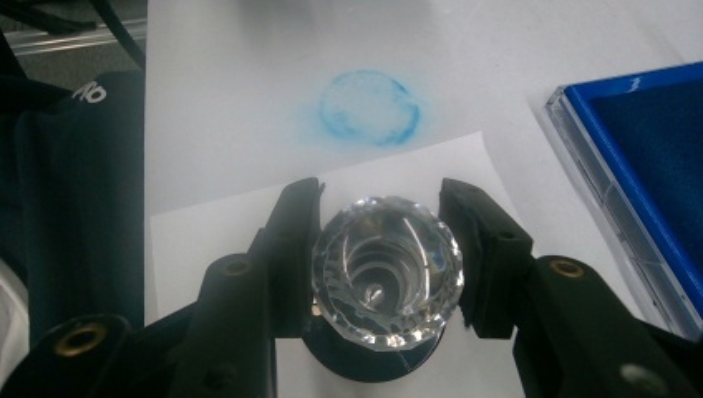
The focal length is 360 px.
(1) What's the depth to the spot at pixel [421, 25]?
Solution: approximately 0.199 m
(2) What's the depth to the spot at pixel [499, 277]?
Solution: approximately 0.075 m
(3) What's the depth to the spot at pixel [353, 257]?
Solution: approximately 0.081 m
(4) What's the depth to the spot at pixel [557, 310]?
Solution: approximately 0.059 m
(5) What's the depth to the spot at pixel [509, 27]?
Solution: approximately 0.201 m
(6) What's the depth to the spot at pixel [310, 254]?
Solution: approximately 0.081 m
